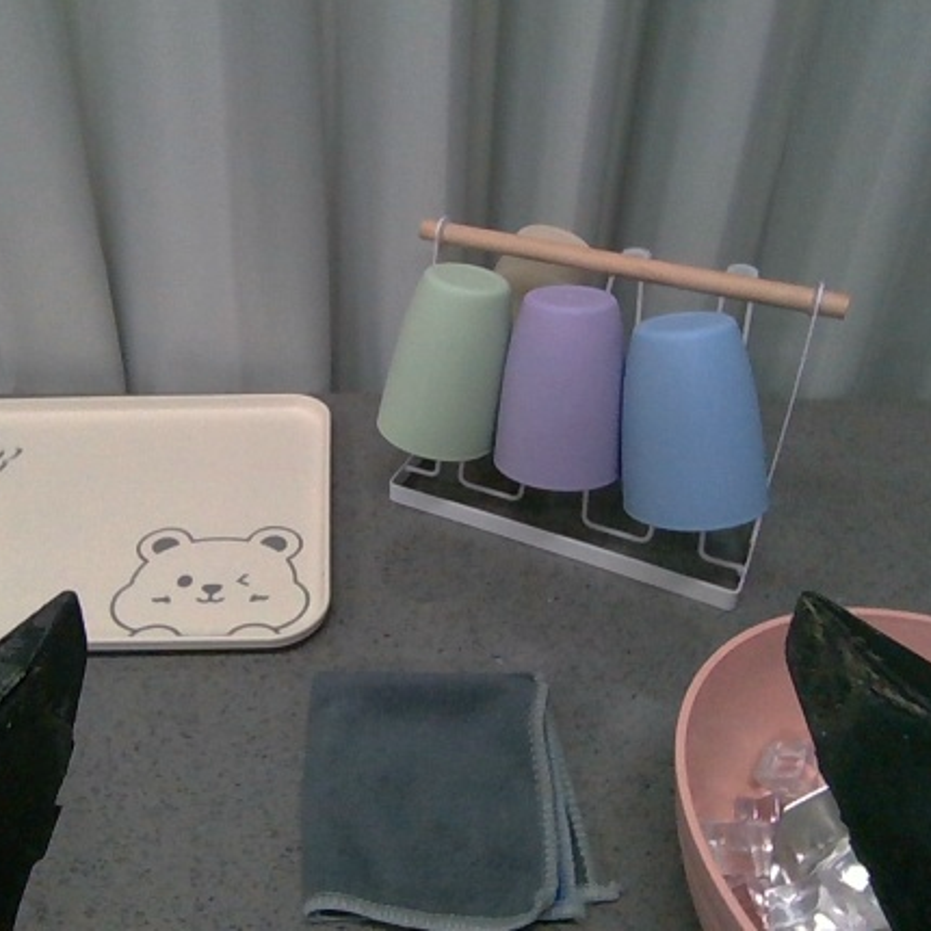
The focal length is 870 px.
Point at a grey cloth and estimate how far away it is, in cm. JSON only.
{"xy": [440, 806], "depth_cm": 38.3}
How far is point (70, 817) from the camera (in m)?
0.391
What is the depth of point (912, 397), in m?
0.738
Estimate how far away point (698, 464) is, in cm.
46.1
